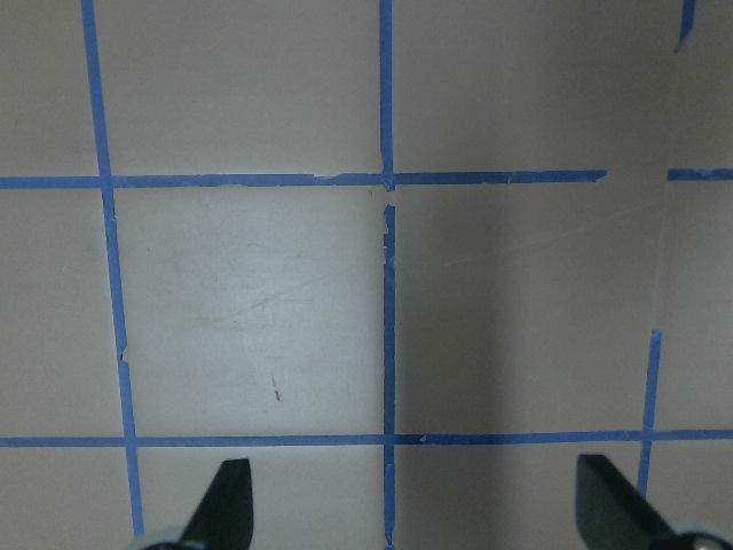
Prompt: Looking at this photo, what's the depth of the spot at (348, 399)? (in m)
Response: I'd say 0.488 m.

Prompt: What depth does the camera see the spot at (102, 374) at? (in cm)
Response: Around 48.3 cm.

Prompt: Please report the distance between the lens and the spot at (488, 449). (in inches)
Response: It's 19.6 in away.

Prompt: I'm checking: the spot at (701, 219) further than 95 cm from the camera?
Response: Nope.

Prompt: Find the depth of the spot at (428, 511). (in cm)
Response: Its depth is about 50.9 cm.

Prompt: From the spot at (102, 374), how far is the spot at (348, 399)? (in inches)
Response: ~8.9 in

